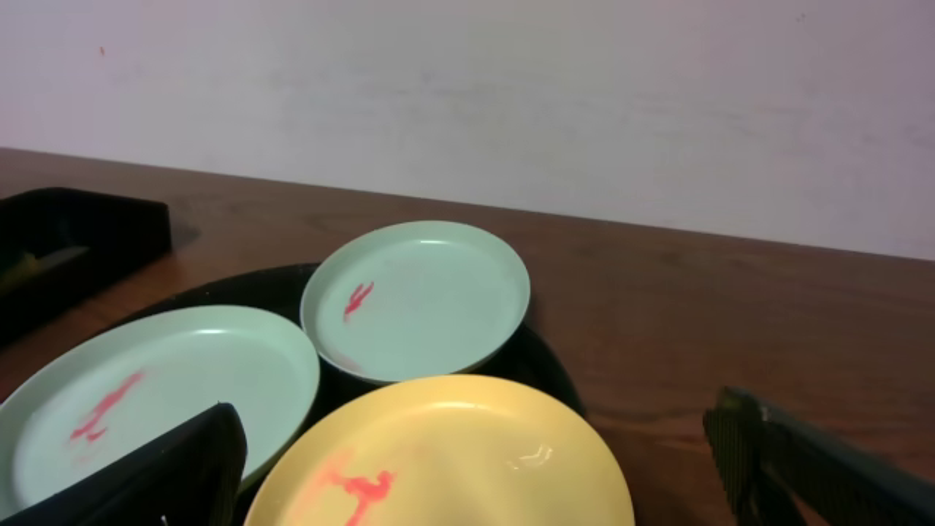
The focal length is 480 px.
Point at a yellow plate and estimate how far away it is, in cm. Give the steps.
Pixel: (449, 450)
Endpoints: (288, 450), (608, 450)
Size in pixels = 608 - 288 = 320 px
Actual size ~ 17.4 cm
Depth = focal length * actual size / size in pixels = 480 * 17.4 / 320 = 26.1 cm
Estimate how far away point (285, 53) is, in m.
0.587
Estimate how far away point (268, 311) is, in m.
0.366
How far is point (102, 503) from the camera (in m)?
0.061
